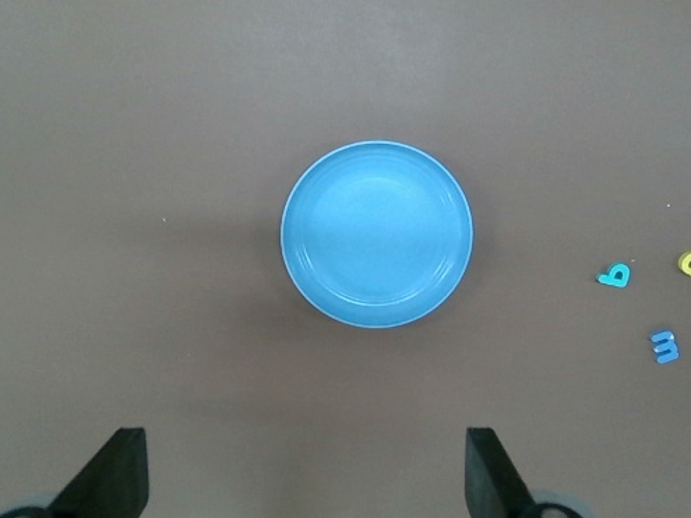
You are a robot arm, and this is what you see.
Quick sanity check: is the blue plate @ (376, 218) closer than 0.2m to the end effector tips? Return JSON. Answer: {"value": false}
